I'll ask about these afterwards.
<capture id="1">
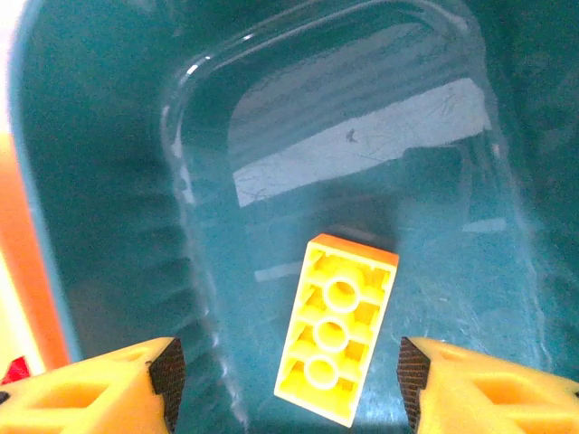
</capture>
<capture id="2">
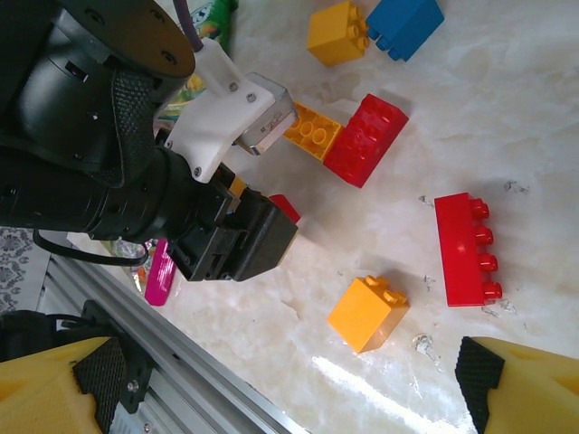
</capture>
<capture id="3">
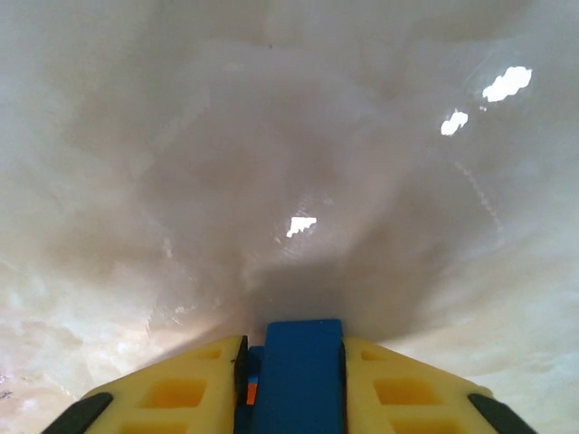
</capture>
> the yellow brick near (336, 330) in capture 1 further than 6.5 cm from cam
yes
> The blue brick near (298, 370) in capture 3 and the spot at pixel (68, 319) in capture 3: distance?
Looks like 7.0 cm.
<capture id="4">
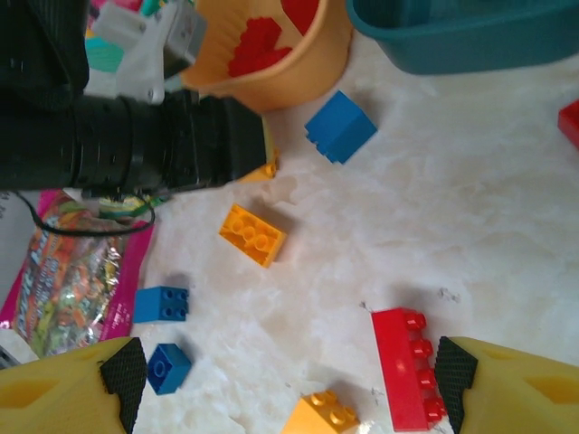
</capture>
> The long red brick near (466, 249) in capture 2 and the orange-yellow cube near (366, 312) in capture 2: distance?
Best guess: 7.2 cm.
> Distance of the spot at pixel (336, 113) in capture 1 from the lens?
Around 14.3 cm.
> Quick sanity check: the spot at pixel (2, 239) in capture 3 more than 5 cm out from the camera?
yes
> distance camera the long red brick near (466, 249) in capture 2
19.7 cm or so.
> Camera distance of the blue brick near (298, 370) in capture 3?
That's 8.0 cm.
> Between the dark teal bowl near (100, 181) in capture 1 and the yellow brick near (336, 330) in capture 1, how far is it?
About 10.8 cm.
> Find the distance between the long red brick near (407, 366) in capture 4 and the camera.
Roughly 19.3 cm.
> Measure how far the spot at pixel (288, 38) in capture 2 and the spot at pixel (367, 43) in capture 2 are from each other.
About 10.1 cm, straight-line.
